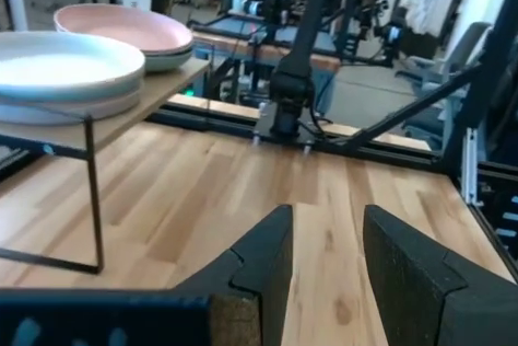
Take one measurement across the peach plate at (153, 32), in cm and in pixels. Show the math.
True span: about 20.0 cm
Opposite edges: (58, 10), (190, 43)
Apparent span = sqrt((190 - 58)^2 + (43 - 10)^2) = 136 px
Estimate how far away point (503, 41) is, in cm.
63.1
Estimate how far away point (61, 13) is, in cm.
53.5
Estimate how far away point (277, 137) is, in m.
0.748
